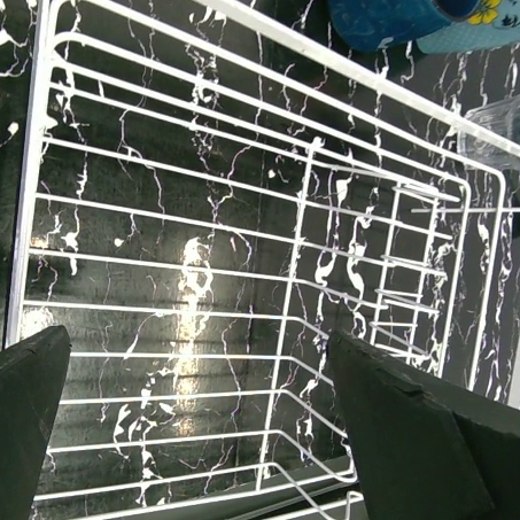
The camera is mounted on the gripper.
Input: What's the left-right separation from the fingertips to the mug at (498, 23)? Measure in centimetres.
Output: 23.4 cm right
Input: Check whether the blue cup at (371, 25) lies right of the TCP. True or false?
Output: true
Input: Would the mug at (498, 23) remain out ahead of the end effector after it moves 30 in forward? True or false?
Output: false
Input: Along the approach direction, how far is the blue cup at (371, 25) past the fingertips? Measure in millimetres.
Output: 291 mm
